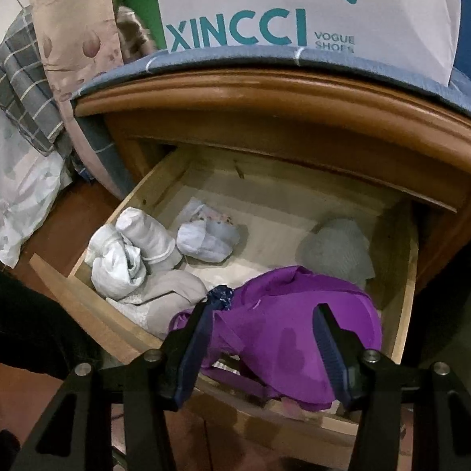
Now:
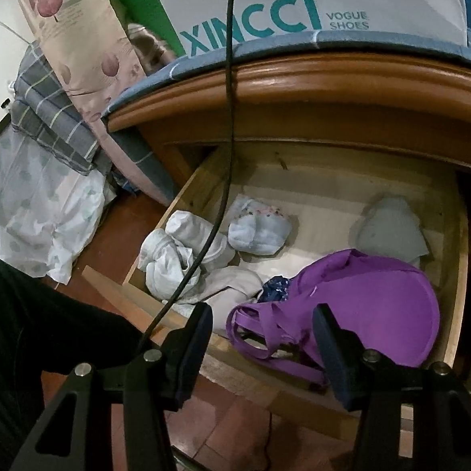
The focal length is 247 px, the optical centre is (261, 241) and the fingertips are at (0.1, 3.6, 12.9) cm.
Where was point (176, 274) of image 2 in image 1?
[122, 273]
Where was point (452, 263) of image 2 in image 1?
[397, 288]
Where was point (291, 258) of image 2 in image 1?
[236, 268]
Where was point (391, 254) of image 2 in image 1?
[337, 274]
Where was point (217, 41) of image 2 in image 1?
[200, 41]
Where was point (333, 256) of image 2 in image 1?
[280, 271]
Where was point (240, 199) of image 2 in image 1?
[193, 202]
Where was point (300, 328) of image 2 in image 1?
[241, 339]
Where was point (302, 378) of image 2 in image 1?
[241, 389]
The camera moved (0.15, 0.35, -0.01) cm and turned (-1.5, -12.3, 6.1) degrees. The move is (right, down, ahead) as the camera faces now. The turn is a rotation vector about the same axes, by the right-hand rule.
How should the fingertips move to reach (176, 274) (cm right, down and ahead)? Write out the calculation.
In image 1: (122, 273)
Lens distortion: too large to triangulate
Estimated depth ≈ 24.5 cm
Right of the camera ≈ -8.8 cm
Down from the camera ≈ 3.5 cm
Offset = (right, down, depth) − fingertips = (-8.8, 3.5, 24.5) − (0.1, 3.6, 12.9) = (-8.9, -0.1, 11.6) cm
Between the fingers? no
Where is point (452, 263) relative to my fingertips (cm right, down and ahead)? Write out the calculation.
In image 1: (397, 288)
Lens distortion: too large to triangulate
Estimated depth ≈ 18.7 cm
Right of the camera ≈ 18.7 cm
Down from the camera ≈ 2.1 cm
Offset = (right, down, depth) − fingertips = (18.7, 2.1, 18.7) − (0.1, 3.6, 12.9) = (18.6, -1.5, 5.8) cm
Between the fingers? no
